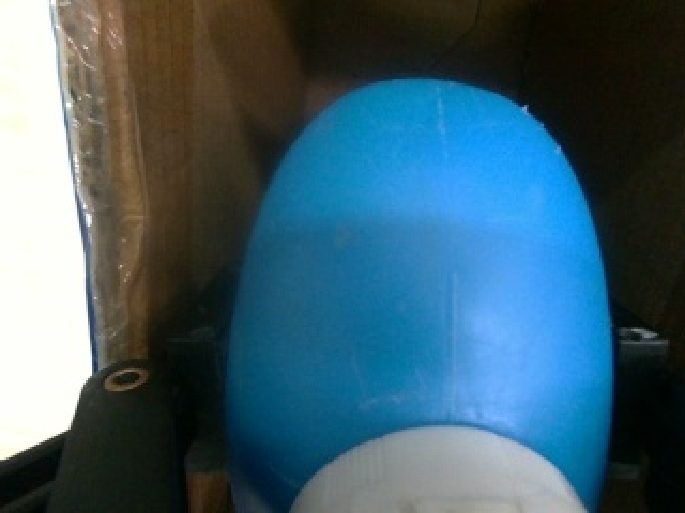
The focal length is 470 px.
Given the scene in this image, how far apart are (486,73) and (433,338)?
170 mm

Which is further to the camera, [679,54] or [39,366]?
[39,366]

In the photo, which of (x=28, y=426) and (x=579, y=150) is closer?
(x=579, y=150)

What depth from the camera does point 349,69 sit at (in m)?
0.203

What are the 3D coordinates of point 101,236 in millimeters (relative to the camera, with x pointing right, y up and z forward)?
(-31, 3, 60)

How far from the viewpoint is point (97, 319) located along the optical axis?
0.216 ft

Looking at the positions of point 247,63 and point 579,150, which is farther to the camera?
point 579,150

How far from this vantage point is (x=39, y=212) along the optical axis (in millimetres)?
249

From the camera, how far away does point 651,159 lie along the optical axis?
0.323 feet

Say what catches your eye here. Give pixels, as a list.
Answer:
- blue bottle (424, 289)

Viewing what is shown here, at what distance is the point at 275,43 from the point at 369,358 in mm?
105

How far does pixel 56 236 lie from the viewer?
0.823 ft

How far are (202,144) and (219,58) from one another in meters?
0.018

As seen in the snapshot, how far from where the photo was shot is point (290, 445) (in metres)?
0.066

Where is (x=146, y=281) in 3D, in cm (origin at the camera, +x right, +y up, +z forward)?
(-2.9, -0.4, 7.0)

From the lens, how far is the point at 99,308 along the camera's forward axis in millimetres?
65

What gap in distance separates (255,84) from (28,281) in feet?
0.732

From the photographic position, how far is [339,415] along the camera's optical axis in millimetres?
64
